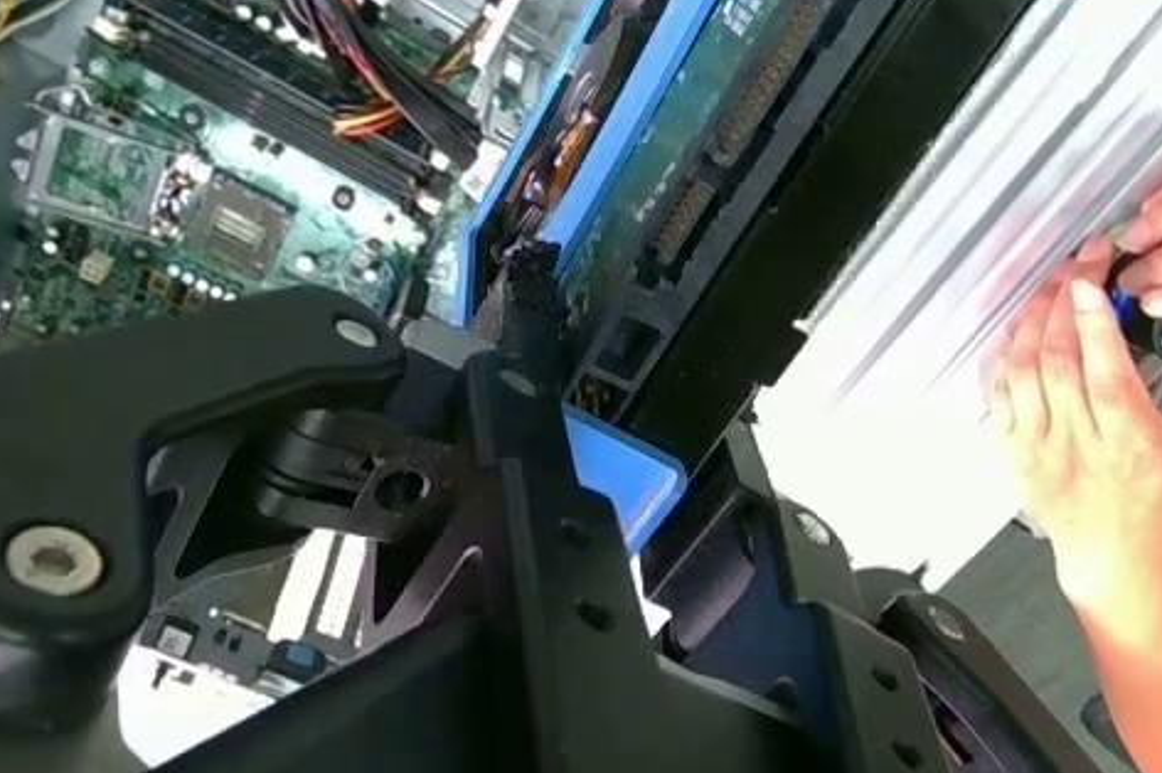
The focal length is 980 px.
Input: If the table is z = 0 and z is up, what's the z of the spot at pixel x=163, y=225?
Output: 0.015 meters
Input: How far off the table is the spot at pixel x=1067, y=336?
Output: 0.041 meters
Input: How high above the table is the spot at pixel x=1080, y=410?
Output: 0.055 meters
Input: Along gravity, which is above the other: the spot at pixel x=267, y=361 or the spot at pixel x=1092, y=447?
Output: the spot at pixel x=267, y=361
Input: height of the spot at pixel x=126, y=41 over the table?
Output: 0.026 meters
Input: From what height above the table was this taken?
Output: 0.455 meters
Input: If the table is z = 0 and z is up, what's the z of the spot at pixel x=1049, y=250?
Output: 0.000 meters
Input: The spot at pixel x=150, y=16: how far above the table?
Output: 0.023 meters
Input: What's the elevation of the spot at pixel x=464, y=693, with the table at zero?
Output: 0.401 meters
